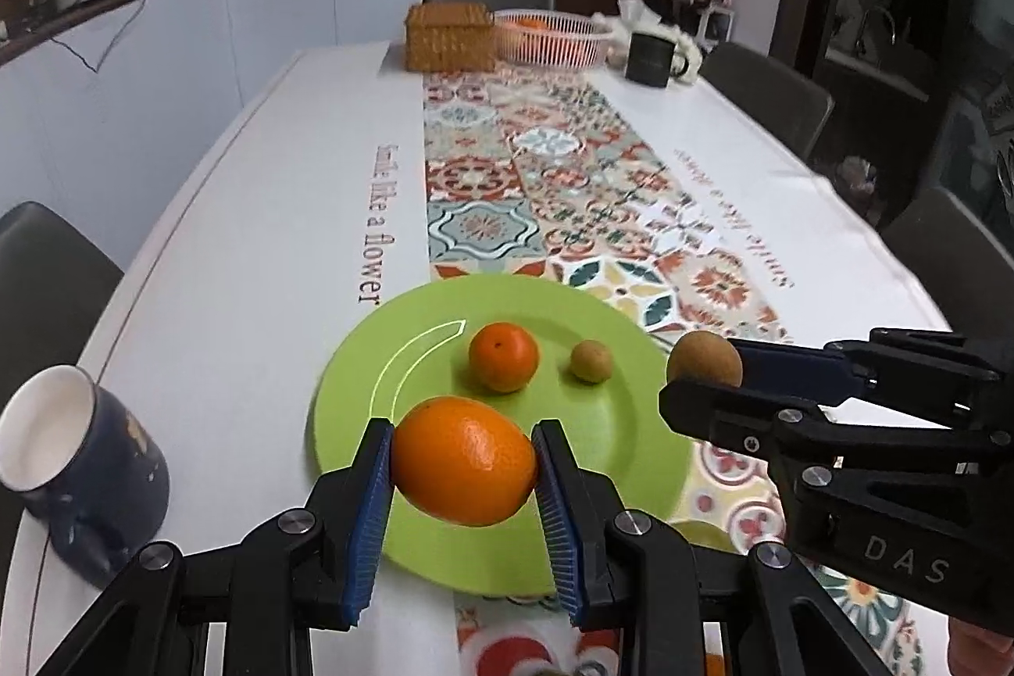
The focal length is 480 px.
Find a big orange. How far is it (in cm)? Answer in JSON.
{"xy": [465, 460], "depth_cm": 10.1}
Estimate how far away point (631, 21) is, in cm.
83.1
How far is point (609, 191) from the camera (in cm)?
47.4
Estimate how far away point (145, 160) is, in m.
1.035
